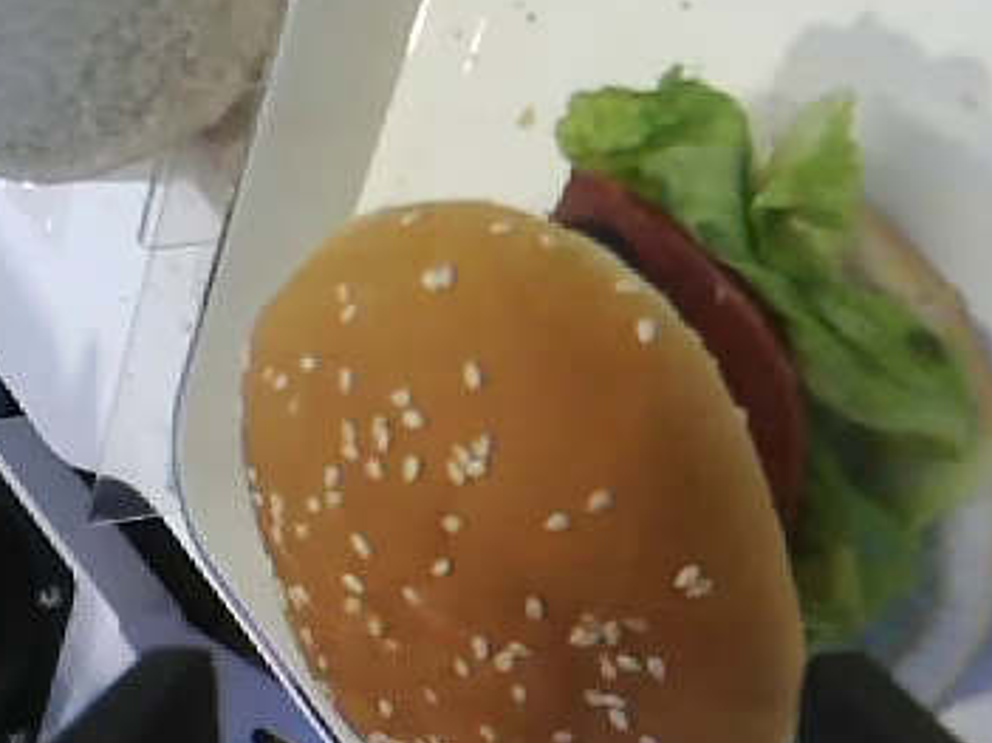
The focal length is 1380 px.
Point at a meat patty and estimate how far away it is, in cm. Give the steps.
Pixel: (600, 207)
Edges: (589, 173), (804, 453)
Size in the image = sqrt((804 - 589)**2 + (453 - 173)**2) = 353 px
Physical size ~ 4.7 cm
Depth = focal length * physical size / size in the image = 1380 * 4.7 / 353 = 18.4 cm
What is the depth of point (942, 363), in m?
0.175
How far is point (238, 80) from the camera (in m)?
0.303
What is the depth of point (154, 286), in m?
0.367
